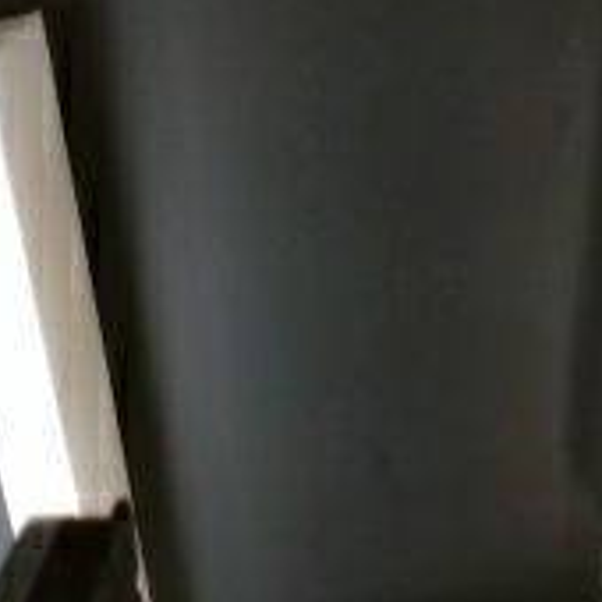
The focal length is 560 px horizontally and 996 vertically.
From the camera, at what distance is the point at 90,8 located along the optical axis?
0.521 ft

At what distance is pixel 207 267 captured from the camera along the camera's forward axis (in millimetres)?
178

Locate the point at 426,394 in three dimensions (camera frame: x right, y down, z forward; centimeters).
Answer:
(4.2, 1.8, 18.7)

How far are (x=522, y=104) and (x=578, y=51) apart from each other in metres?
0.018

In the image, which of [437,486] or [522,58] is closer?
[522,58]

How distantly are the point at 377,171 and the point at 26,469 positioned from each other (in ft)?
0.363

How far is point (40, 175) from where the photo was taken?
0.155m

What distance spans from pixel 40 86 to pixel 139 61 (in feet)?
0.086

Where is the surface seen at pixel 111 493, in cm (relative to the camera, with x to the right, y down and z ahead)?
(-6.0, 3.5, 18.4)

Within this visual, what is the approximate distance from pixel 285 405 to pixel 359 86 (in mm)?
66

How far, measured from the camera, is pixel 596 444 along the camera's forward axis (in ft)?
0.627

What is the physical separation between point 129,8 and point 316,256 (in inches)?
2.67

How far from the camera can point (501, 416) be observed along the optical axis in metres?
0.189

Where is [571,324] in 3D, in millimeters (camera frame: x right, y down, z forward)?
(89, 4, 179)

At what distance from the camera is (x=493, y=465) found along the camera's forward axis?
0.637ft

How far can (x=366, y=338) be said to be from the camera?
0.599 feet

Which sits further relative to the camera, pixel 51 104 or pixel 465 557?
pixel 465 557

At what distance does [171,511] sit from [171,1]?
0.327ft

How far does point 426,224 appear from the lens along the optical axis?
0.564ft

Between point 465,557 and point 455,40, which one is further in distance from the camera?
point 465,557

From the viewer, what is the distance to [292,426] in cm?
19.2
